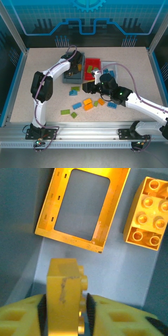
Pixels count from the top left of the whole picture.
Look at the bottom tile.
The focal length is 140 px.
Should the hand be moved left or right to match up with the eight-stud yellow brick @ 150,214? Right, as far as I can tell.
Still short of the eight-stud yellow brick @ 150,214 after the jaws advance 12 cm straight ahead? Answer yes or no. No
